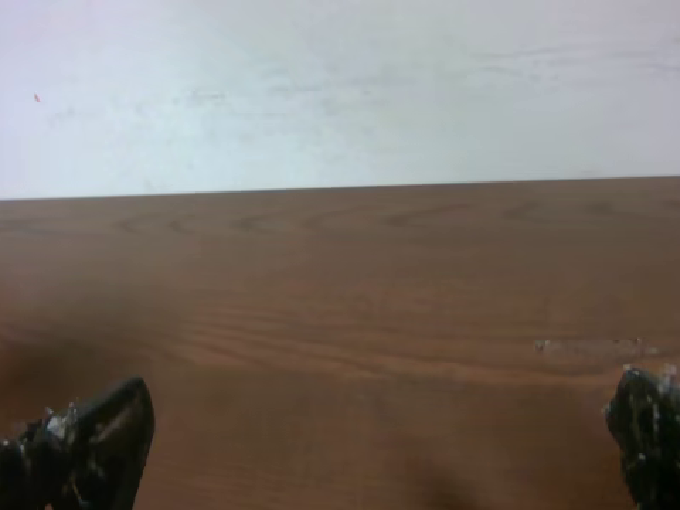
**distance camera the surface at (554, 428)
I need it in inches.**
10.7in.

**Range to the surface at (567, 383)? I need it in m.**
0.298m.

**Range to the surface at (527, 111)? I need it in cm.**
53.2cm.

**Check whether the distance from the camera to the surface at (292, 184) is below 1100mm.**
Yes.

